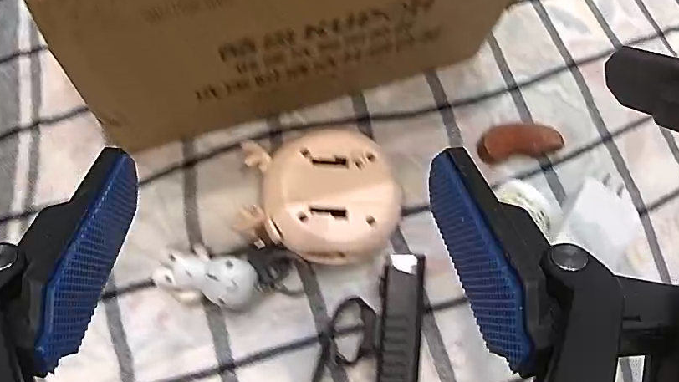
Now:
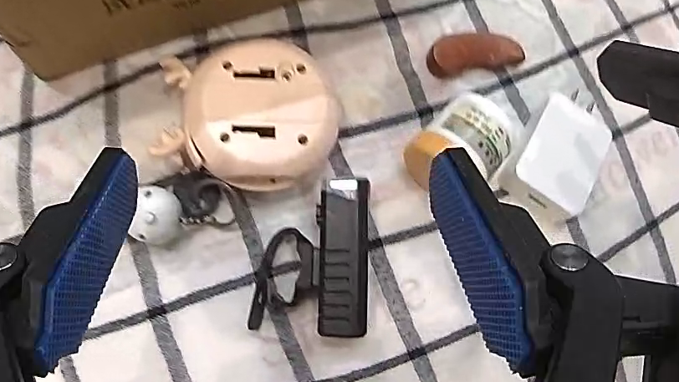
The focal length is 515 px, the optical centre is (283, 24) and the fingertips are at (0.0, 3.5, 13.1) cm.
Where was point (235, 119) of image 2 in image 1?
[312, 201]
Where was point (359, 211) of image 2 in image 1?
[417, 283]
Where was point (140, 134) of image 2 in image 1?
[218, 209]
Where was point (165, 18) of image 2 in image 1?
[245, 104]
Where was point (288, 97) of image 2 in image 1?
[358, 182]
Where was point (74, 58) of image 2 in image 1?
[156, 135]
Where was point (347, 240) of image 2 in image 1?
[406, 308]
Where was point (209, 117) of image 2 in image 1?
[288, 199]
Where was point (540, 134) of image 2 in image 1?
[575, 215]
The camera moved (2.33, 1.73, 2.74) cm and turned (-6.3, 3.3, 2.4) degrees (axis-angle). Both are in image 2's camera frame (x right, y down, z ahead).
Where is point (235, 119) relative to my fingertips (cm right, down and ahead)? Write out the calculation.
Match in image 1: (312, 201)
Lens distortion: small
With the camera's turn undone = (312, 201) rotated by (6.3, -3.3, -2.4) degrees = (288, 139)
Shift in x = 288 - 235 = 53 px
Pixels from centre = 288 - 283 = 5 px
Depth = (focal length × move right - pixels from centre × move ahead) / shift = (515 × 2.33 - 5 × 2.74) / 53 = (1199.95 - 13.7) / 53 = 1186.25 / 53 = 22.4 cm
Right of the camera = (x - centre x) × depth / focal length = (235 - 283) × 22.4 / 515 = -2.1 cm
Down from the camera = (y - centre y) × depth / focal length = (119 - 24) × 22.4 / 515 = 4.1 cm
Offset = (right, down, depth) - fingertips = (-2.1, 4.1, 22.4) - (0.0, 3.5, 13.1) = (-2.1, 0.6, 9.3) cm
Would closing now pinch that exact spot? no
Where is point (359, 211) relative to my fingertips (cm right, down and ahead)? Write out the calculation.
Match in image 1: (417, 283)
Lens distortion: too large to triangulate
Estimated depth ≈ 20.6 cm
Right of the camera ≈ 3.3 cm
Down from the camera ≈ 7.9 cm
Offset = (right, down, depth) - fingertips = (3.3, 7.9, 20.6) - (0.0, 3.5, 13.1) = (3.3, 4.4, 7.5) cm
Would closing now pinch that exact spot? no
